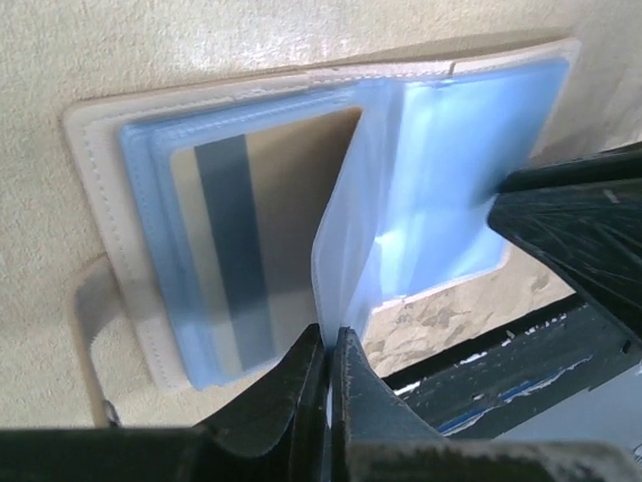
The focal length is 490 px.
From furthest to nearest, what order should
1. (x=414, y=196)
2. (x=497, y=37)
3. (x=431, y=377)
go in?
(x=431, y=377), (x=414, y=196), (x=497, y=37)

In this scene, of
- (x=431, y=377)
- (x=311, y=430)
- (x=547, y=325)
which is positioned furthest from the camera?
(x=547, y=325)

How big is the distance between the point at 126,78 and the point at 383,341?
0.506 feet

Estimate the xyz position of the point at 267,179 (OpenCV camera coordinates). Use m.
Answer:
(-0.015, -0.018, 0.144)

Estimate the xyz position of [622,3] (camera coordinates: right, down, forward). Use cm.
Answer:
(10.7, -8.4, 16.5)

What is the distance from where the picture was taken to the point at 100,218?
0.426 feet

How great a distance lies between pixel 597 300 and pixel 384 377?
0.116 meters

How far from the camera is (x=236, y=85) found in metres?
0.124

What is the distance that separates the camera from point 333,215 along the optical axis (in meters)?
0.146

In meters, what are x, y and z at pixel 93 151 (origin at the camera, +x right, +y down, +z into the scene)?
(-0.054, -0.021, 0.119)

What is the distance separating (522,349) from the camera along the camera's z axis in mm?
287

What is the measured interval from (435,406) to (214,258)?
18.5 centimetres

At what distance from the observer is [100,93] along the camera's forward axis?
113 millimetres

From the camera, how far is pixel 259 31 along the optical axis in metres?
0.119

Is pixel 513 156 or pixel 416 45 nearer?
pixel 416 45

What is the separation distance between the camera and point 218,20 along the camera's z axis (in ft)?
0.376

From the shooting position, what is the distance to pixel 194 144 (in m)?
0.128

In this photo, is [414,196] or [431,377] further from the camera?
[431,377]

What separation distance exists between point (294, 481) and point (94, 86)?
9.3 centimetres

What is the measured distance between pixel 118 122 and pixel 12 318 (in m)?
0.062

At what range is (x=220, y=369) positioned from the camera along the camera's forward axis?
0.181m

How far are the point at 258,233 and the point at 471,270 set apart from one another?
10.8 centimetres

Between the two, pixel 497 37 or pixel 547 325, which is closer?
pixel 497 37
